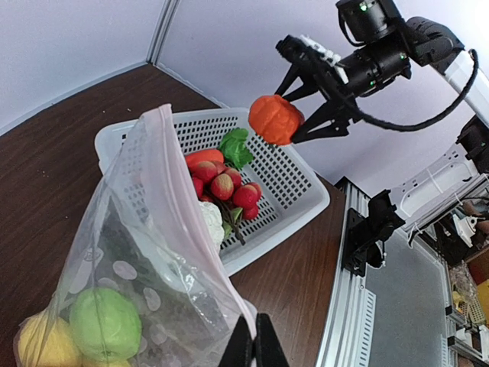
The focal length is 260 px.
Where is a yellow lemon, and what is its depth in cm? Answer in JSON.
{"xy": [51, 352], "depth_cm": 19.3}
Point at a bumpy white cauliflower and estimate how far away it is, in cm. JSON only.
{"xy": [211, 212], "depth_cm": 36.3}
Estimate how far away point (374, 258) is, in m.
0.576
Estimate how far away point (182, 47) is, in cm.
66.1
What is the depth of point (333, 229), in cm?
58.6
